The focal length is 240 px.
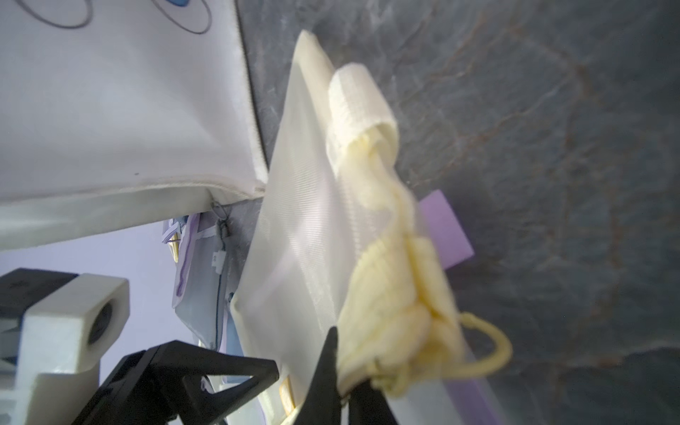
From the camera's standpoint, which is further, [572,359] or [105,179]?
[105,179]

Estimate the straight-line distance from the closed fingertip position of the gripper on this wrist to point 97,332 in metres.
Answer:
0.106

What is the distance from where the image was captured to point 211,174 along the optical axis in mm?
148

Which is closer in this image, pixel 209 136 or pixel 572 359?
pixel 572 359

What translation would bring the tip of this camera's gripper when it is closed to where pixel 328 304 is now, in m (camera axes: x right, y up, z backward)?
(-0.007, 0.004, -0.028)

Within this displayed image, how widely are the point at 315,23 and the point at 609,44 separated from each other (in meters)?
0.098

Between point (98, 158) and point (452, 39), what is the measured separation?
0.160 m

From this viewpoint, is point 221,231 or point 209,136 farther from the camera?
point 221,231

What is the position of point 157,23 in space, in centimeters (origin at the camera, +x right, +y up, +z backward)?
(-10.2, 9.5, -13.2)

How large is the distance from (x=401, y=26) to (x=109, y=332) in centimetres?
16.9

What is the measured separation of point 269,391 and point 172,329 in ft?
2.142

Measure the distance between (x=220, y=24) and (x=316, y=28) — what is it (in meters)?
0.094

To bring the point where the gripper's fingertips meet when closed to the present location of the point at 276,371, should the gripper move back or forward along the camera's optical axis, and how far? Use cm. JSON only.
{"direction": "forward", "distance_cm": 7.9}

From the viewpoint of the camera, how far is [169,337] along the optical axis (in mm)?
661

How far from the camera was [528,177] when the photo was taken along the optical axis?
0.061 metres

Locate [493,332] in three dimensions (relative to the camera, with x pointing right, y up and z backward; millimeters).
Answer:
(45, -35, -71)

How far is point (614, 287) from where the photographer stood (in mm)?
53

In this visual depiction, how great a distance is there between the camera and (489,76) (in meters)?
0.063

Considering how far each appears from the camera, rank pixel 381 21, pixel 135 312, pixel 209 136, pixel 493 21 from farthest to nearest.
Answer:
pixel 135 312
pixel 209 136
pixel 381 21
pixel 493 21

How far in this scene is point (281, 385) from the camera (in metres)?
0.185

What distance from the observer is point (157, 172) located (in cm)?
13.1

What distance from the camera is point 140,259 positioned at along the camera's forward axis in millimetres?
651

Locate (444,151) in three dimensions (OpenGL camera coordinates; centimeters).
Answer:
(3.2, 1.6, -7.5)

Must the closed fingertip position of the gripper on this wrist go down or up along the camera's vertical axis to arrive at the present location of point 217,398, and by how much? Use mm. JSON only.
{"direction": "down", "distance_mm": 66}

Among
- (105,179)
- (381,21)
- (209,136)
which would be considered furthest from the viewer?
(209,136)

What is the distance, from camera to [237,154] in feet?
0.520

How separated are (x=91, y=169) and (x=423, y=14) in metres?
0.156
